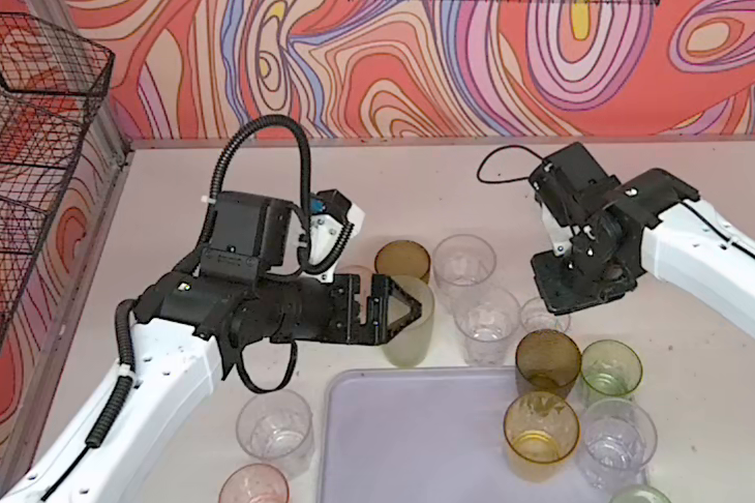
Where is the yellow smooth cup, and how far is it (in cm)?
(540, 430), 91.6 cm
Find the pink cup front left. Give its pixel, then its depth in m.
(254, 500), 0.860 m
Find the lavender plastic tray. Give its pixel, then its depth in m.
(420, 494), 0.870 m
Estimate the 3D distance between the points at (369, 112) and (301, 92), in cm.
11.2
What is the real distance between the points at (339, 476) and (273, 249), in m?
0.359
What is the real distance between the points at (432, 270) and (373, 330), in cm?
29.7
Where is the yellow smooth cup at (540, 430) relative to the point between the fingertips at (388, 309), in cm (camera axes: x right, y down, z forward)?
17.5, 15.9, 11.3
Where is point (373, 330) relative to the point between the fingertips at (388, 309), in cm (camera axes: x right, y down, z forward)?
-0.5, 0.6, -10.3
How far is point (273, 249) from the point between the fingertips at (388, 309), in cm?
18.5
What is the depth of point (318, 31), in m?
1.110
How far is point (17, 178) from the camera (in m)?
0.946
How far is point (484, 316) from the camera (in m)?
0.995
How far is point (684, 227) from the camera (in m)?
0.606
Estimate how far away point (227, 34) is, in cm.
111.6
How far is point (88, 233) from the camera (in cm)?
117.8
